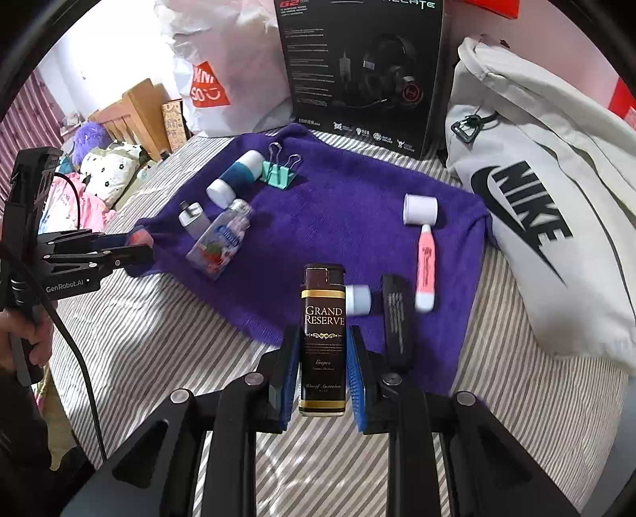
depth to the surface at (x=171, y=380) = 18.5 cm
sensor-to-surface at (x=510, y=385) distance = 15.4 cm
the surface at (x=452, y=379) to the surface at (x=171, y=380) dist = 24.0 cm
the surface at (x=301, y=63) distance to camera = 24.4 cm
